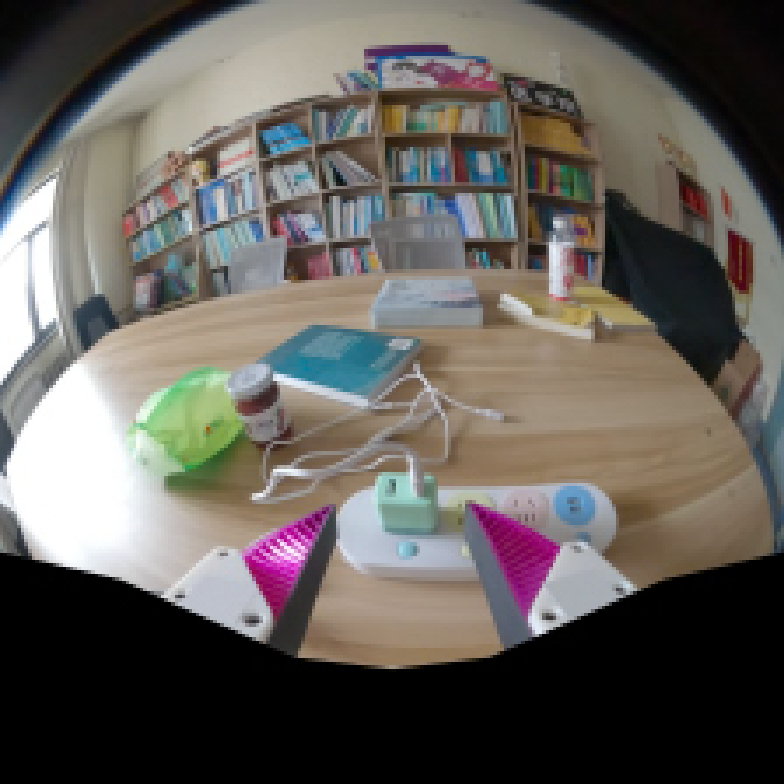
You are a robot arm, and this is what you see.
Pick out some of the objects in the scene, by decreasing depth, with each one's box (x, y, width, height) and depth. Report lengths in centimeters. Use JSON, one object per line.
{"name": "gray chair", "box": [228, 238, 59, 56], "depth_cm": 174.2}
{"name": "wooden bookshelf", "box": [182, 88, 424, 213], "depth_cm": 171.0}
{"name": "gray chair", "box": [371, 214, 98, 56], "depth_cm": 133.4}
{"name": "gray book", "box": [371, 276, 112, 53], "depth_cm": 58.3}
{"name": "yellow book", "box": [574, 287, 80, 45], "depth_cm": 56.1}
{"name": "yellow book", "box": [497, 290, 98, 50], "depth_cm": 55.0}
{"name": "clear bottle", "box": [550, 217, 28, 84], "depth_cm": 53.3}
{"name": "teal book", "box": [259, 326, 161, 84], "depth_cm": 46.0}
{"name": "green plastic bag", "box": [126, 368, 116, 108], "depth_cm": 30.8}
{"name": "glass jar", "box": [228, 364, 62, 84], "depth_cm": 29.5}
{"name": "white power strip", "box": [336, 483, 280, 98], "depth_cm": 20.4}
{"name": "green charger", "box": [374, 472, 67, 64], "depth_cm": 19.0}

